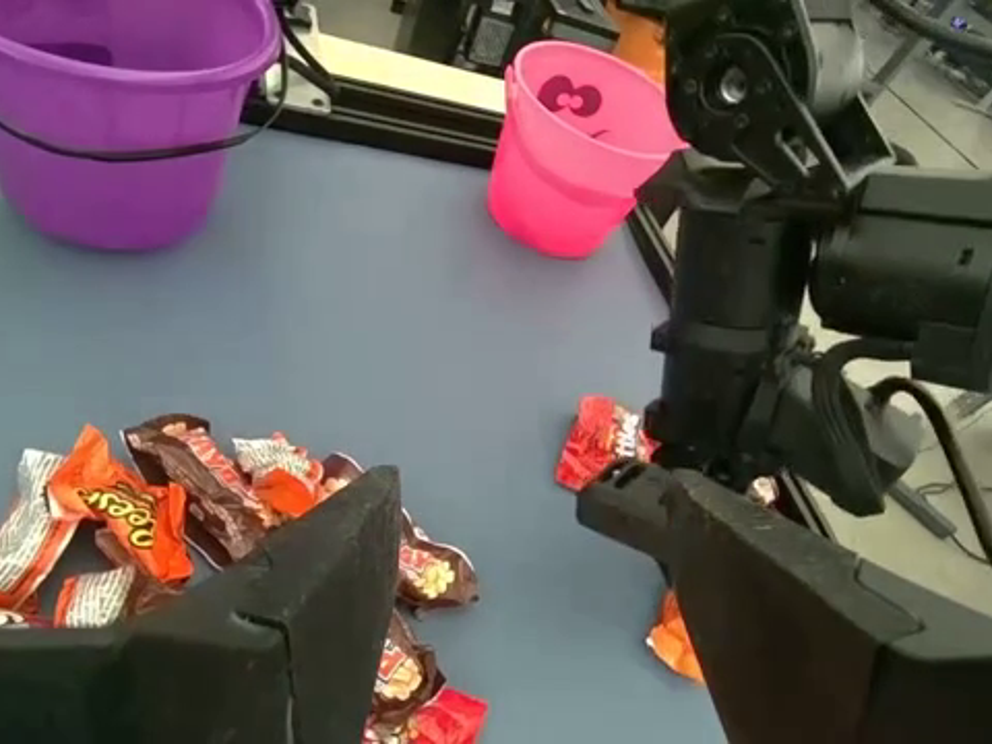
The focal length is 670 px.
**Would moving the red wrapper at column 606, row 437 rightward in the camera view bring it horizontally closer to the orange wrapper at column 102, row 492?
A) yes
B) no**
B

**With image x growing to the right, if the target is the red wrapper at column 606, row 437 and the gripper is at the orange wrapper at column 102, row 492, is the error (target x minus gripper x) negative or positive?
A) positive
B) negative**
A

